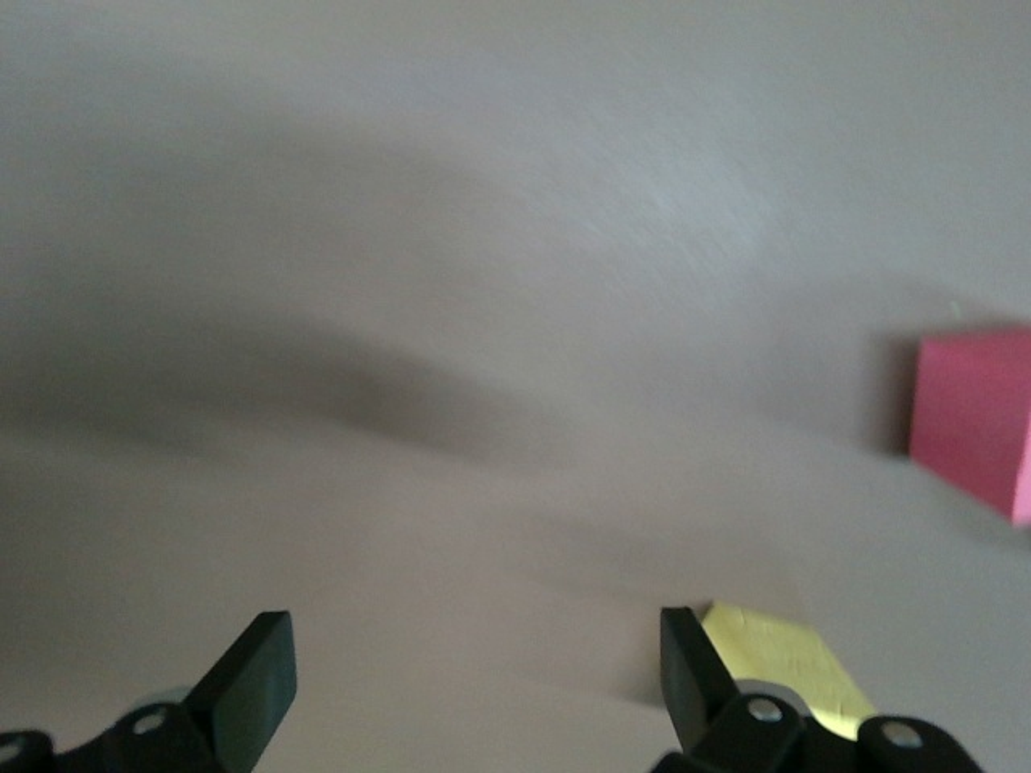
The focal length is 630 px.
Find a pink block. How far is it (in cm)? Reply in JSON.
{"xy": [972, 411], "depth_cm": 25.1}
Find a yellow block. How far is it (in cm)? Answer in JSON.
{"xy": [764, 648], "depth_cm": 29.2}
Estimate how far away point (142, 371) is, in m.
0.247
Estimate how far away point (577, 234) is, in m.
0.245
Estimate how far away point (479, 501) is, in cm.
28.0
